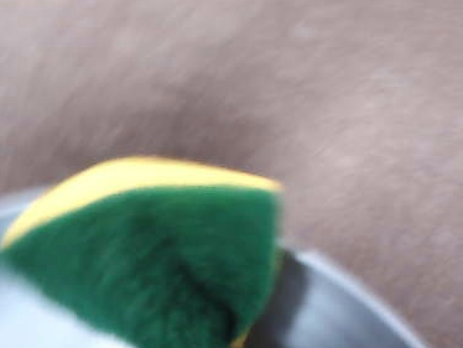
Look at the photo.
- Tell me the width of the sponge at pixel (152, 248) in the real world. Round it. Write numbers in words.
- Two inches.
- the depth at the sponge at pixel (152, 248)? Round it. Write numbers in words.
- Five inches.
